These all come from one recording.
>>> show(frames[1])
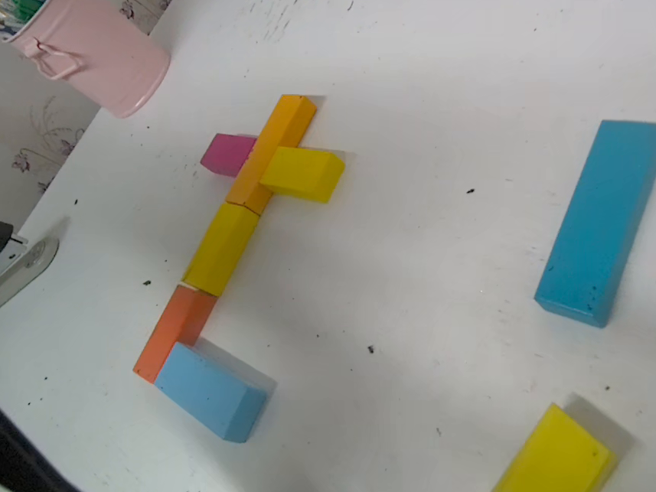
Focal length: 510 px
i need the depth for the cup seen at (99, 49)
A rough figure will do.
23 inches.
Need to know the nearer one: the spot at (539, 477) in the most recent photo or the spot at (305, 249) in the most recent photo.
The spot at (539, 477) in the most recent photo.
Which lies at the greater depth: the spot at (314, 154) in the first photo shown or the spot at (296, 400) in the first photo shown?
The spot at (314, 154) in the first photo shown.
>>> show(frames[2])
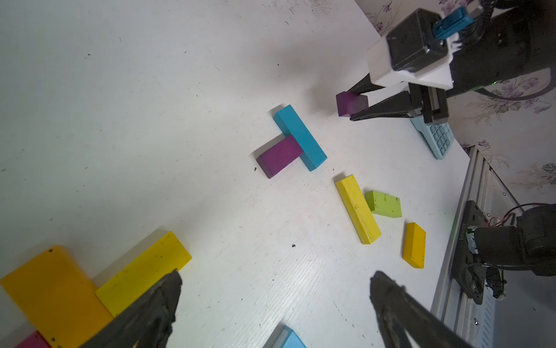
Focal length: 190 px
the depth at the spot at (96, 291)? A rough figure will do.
6 inches.
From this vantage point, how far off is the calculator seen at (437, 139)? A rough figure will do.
17 inches.
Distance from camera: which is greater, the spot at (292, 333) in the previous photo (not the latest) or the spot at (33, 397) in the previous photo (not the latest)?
The spot at (33, 397) in the previous photo (not the latest).
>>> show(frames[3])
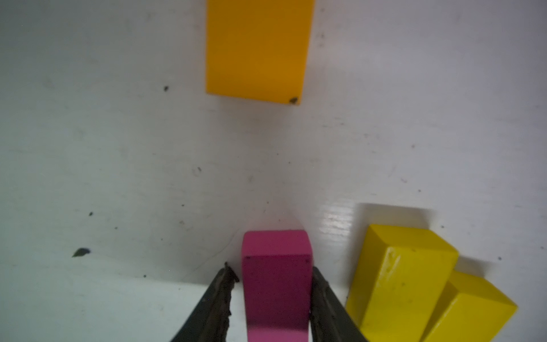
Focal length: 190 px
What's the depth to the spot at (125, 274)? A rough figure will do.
4 inches.
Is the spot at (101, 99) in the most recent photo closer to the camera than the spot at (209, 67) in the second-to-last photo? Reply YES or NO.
YES.
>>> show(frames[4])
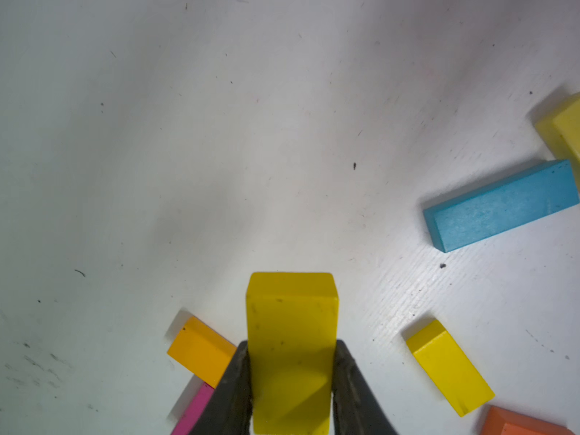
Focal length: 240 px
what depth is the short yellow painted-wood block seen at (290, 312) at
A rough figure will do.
3 inches.
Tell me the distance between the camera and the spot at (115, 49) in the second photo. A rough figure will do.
8 inches.
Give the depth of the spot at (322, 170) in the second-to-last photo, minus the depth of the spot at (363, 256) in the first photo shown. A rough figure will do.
-9 inches.
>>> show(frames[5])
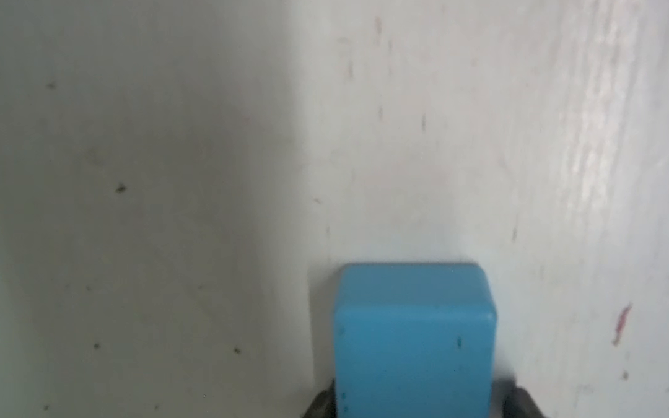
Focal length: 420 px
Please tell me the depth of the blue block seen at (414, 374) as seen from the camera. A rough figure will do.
3 inches.
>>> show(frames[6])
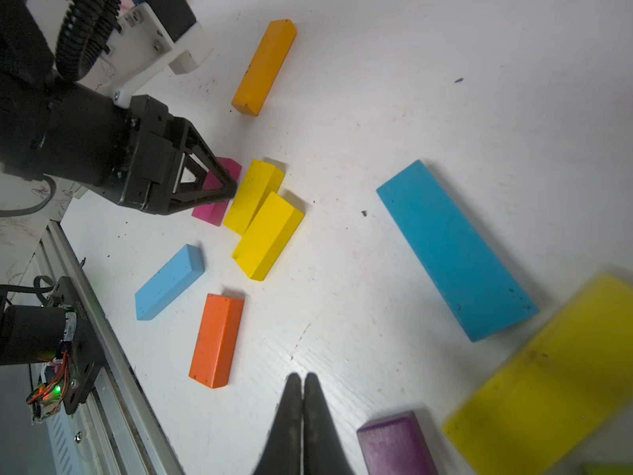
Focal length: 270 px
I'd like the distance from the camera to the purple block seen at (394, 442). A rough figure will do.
5 inches.
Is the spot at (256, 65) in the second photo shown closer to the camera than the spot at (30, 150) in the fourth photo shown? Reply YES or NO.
NO.
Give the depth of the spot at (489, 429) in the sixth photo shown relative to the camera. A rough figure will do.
5 inches.
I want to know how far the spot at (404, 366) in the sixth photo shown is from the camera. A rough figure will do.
6 inches.
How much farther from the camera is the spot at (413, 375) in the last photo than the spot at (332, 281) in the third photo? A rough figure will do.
2 inches.
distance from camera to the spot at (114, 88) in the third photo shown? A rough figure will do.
3 inches.
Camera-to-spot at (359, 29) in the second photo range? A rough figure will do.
19 inches.
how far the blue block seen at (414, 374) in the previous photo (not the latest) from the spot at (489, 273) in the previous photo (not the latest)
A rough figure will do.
1 inch.
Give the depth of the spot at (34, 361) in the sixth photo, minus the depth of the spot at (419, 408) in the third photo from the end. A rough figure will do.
4 inches.
